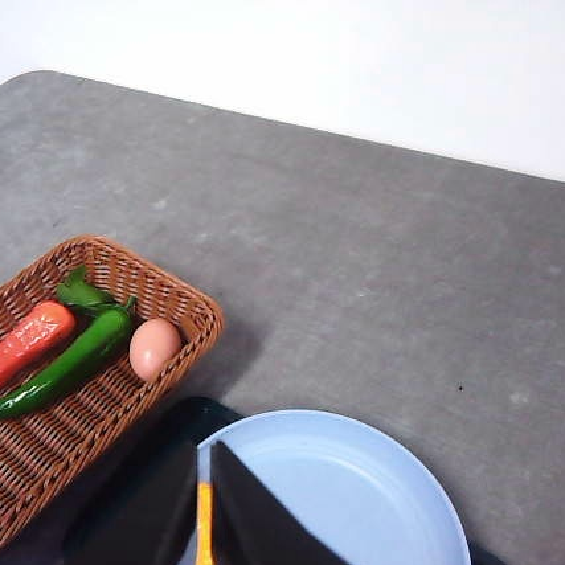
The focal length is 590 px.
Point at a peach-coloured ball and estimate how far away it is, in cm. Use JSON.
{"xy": [155, 349], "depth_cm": 46.6}
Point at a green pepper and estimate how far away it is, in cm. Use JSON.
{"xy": [61, 372], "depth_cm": 47.7}
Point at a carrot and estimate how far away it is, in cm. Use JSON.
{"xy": [5, 357], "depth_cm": 49.3}
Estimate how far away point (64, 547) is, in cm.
41.8
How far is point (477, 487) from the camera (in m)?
0.41
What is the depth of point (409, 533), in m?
0.39
